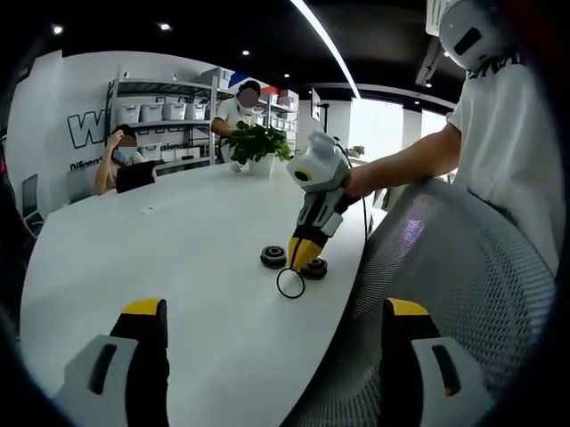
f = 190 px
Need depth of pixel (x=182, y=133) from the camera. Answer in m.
2.566 m
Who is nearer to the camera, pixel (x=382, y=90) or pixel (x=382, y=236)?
Pixel (x=382, y=236)
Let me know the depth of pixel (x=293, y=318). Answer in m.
0.204 m
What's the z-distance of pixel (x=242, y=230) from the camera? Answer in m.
0.411 m
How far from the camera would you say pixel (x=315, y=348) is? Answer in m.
0.164 m
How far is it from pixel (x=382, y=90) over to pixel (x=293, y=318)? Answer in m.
5.818 m
